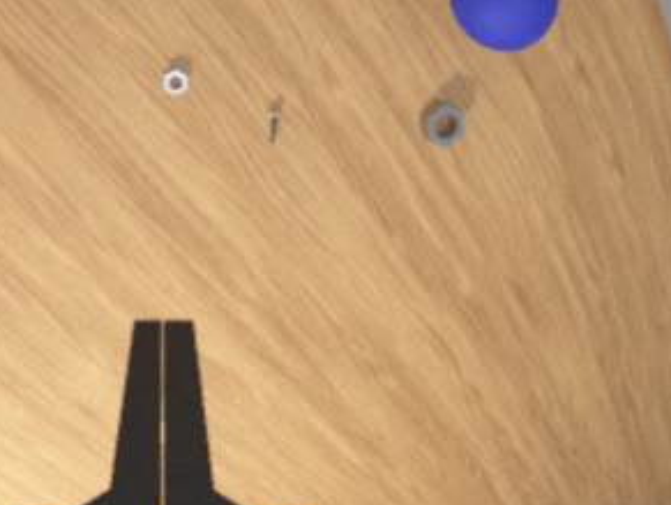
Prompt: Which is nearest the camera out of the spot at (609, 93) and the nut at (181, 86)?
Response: Of the nut at (181, 86) and the spot at (609, 93), the one nearer the lens is the nut at (181, 86).

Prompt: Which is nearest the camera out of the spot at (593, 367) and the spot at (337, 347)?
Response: Of the spot at (337, 347) and the spot at (593, 367), the one nearer the lens is the spot at (337, 347).

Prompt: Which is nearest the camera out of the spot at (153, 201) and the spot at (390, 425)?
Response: Of the spot at (390, 425) and the spot at (153, 201), the one nearer the lens is the spot at (153, 201).

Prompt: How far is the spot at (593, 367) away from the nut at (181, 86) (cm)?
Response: distance from the spot at (593, 367) to the nut at (181, 86) is roughly 46.5 centimetres

